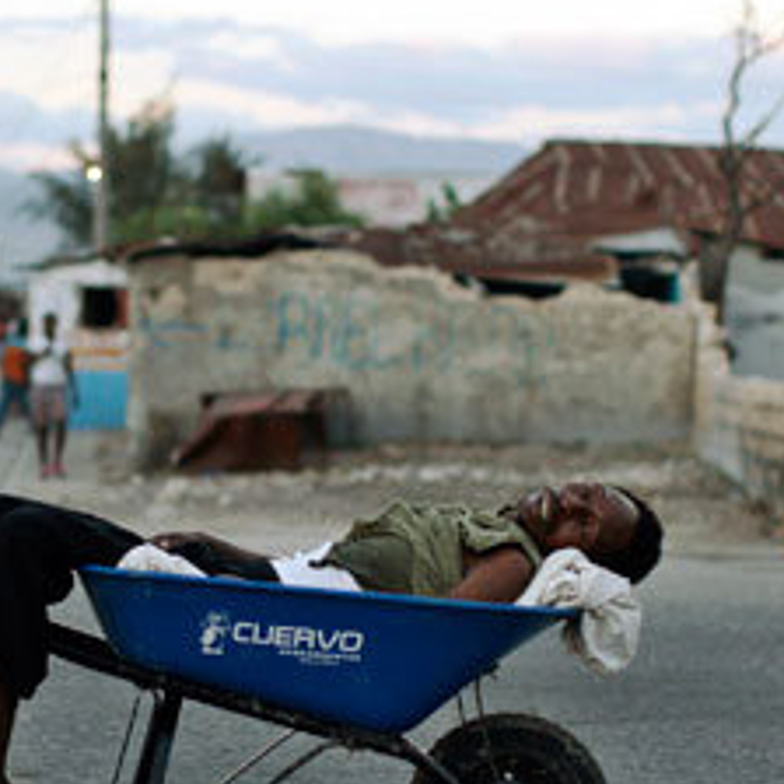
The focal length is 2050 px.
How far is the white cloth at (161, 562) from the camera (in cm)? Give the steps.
Edge pixels: (115, 567), (206, 575)
Real size ≈ 18.6 cm
Apparent size = √((206 - 115)² + (575 - 567)²) = 91 px
Distance = focal length · real size / apparent size = 2050 · 18.6 / 91 = 419.0 cm
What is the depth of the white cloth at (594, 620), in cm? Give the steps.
Edge pixels: (533, 578), (638, 647)
Real size ≈ 26.0 cm
Apparent size = √((638 - 533)² + (647 - 578)²) = 126 px
Distance = focal length · real size / apparent size = 2050 · 26.0 / 126 = 423.0 cm
